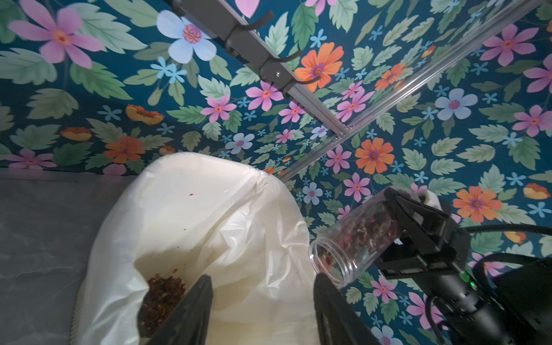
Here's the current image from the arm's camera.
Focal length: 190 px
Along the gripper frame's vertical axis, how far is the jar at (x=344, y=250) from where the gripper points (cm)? 6.6 centimeters down
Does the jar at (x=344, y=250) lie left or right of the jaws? right
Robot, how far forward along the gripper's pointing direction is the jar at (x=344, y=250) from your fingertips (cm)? ~7.9 centimeters
